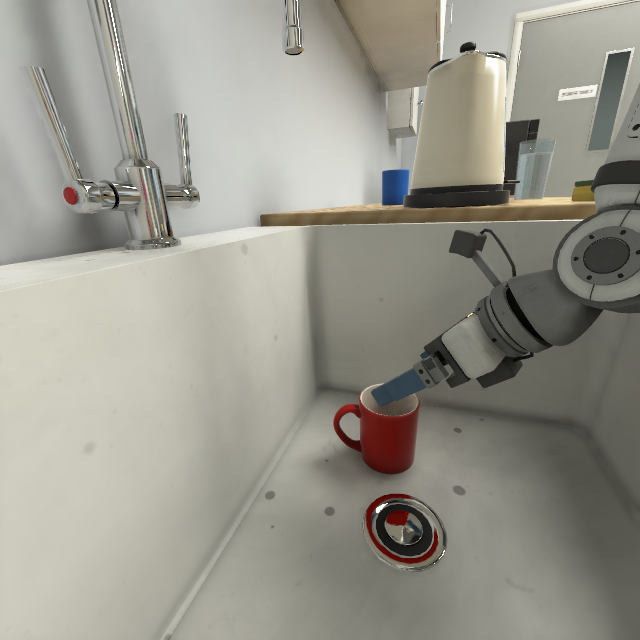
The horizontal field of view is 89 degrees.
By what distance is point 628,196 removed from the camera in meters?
0.220

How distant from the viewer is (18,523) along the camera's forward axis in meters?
0.182

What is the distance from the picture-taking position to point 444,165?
0.525 m

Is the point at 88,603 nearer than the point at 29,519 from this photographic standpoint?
No

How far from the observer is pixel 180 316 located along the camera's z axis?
294 millimetres

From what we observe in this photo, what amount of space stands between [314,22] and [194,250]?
871 mm

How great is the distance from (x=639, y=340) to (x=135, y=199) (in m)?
0.596

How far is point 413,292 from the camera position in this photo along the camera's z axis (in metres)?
0.534

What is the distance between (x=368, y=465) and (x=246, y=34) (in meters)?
0.727

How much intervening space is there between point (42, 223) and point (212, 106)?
321 mm

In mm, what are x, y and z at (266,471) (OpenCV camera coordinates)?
(-74, 208, 444)

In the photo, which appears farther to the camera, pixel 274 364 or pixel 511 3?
pixel 511 3

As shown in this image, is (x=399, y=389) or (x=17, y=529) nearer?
(x=17, y=529)

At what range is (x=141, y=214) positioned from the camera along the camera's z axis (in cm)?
31.3

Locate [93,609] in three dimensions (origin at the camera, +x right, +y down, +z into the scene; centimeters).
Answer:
(-15.7, 20.0, 22.3)

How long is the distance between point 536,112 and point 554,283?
2915 millimetres

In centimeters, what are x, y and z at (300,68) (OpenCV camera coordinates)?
(-4.6, -59.8, 76.8)

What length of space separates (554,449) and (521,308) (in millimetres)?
322

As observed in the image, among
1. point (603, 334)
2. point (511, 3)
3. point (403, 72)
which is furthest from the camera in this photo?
point (511, 3)

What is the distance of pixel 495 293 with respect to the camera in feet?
0.957

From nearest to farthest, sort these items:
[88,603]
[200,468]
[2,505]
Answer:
[2,505]
[88,603]
[200,468]

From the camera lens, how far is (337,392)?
62.5 centimetres

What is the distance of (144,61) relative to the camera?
0.375 m
